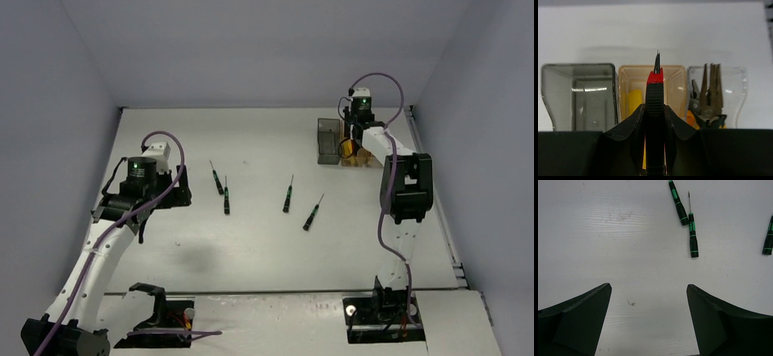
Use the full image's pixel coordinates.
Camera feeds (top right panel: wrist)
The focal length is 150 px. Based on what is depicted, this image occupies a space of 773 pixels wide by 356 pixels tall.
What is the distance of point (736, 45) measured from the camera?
0.857 feet

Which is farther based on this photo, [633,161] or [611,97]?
[611,97]

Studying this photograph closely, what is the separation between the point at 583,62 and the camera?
0.23 m

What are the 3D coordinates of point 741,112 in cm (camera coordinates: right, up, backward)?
(15.3, -4.4, -25.0)

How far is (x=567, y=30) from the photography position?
0.748 ft

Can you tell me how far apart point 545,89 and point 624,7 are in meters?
0.18

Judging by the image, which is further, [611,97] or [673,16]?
[673,16]

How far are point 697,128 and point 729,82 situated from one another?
0.385 ft

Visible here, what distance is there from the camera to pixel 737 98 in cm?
25.2

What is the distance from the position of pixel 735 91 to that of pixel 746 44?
92 mm

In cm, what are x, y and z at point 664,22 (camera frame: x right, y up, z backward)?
(1.8, 11.2, -24.9)

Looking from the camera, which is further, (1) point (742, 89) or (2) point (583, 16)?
(1) point (742, 89)

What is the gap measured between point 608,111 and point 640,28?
0.15m

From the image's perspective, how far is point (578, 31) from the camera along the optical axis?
23.0 centimetres

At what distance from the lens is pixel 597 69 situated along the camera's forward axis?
0.611 feet

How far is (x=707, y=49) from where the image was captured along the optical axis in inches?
9.97

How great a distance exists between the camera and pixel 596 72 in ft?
0.66
